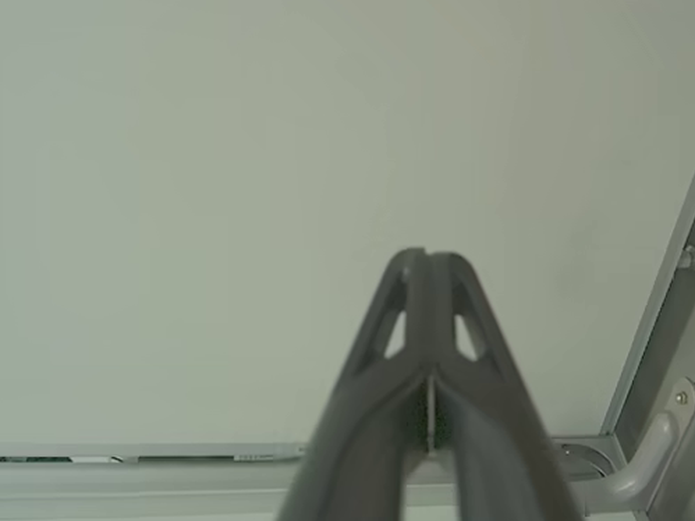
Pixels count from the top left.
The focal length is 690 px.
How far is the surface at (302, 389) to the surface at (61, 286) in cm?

31.2 centimetres

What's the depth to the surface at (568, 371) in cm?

89.8 centimetres

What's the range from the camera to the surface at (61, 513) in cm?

82.9 centimetres

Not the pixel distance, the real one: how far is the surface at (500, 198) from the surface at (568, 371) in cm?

29.7 centimetres

